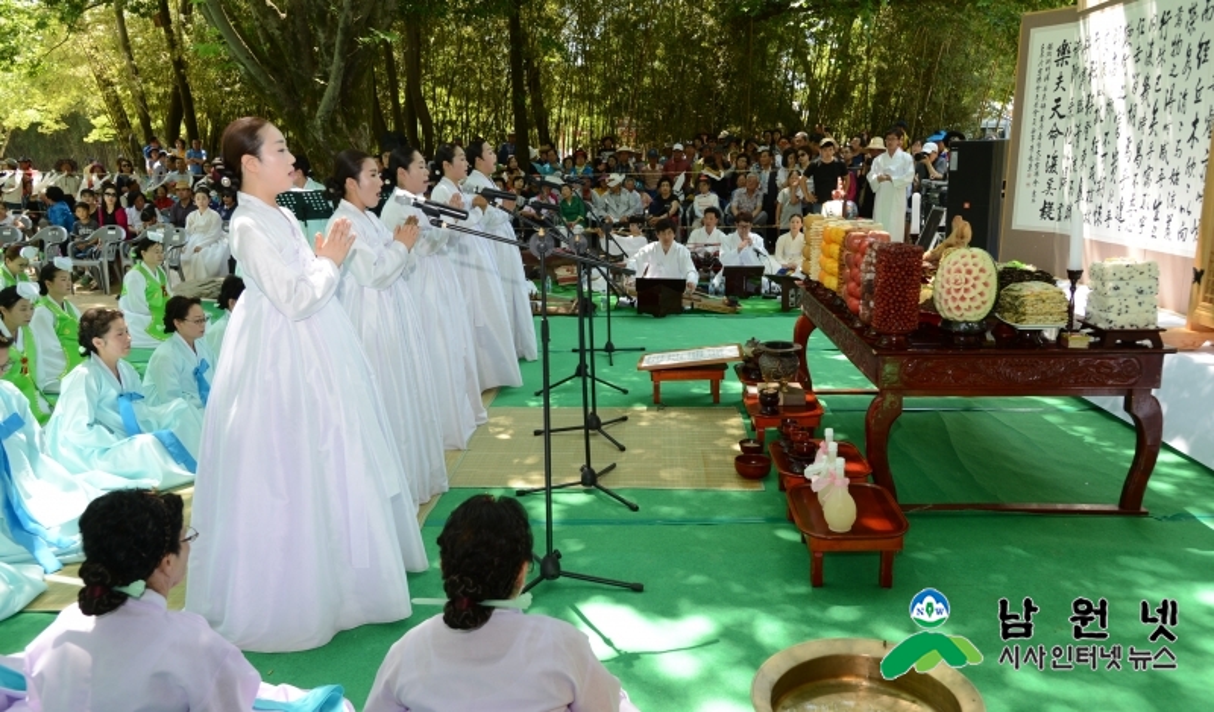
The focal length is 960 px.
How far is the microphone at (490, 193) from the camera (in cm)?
392.8
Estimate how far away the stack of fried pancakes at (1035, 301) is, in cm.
438.3
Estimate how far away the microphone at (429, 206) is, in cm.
356.0
